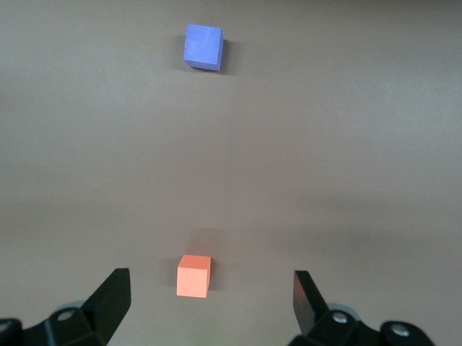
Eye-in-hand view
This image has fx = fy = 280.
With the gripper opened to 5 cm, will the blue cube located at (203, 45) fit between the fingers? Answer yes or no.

no

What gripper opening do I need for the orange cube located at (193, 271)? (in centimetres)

roughly 6.3 cm

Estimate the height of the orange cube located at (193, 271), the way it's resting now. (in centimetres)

It's 5.9 cm tall.

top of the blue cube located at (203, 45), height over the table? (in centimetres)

It reaches 6.0 cm.

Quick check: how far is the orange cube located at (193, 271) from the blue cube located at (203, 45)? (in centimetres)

42.5 cm

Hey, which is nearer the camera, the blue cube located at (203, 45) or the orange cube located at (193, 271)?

The blue cube is nearer the lens.

